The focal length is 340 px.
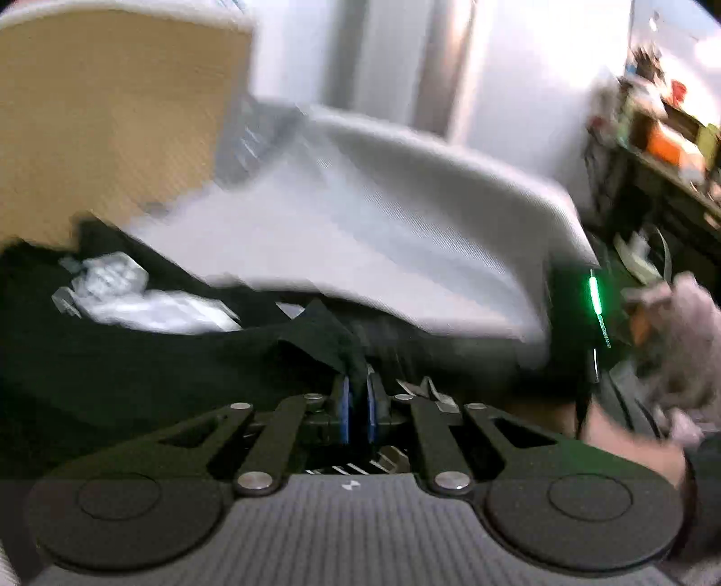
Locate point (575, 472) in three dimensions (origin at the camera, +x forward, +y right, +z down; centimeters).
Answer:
(5.3, 4.4, 3.6)

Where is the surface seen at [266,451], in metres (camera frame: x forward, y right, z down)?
(0.069, -0.022, 0.034)

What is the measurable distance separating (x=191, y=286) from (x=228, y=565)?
30.6cm

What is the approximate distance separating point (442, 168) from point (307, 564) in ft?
1.652

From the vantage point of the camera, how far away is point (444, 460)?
6.7cm

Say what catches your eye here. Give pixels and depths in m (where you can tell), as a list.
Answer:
- woven tan headboard [113, 117]: 0.307 m
- grey ribbed bed cover [406, 217]
- black jersey [135, 352]

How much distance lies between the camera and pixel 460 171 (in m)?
0.451

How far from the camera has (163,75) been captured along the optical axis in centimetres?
33.7

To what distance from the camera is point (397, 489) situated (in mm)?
58

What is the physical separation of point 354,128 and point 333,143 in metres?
0.045

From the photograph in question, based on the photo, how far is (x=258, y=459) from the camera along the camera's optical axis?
0.217 feet

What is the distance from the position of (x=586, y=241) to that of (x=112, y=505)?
53.0 centimetres

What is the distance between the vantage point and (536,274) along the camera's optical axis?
0.438m

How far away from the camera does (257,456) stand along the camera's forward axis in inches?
2.64

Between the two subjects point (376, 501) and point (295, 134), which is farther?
point (295, 134)

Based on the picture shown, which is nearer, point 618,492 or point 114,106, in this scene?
point 618,492

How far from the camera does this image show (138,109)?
33.3cm

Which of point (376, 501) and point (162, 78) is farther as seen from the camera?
point (162, 78)
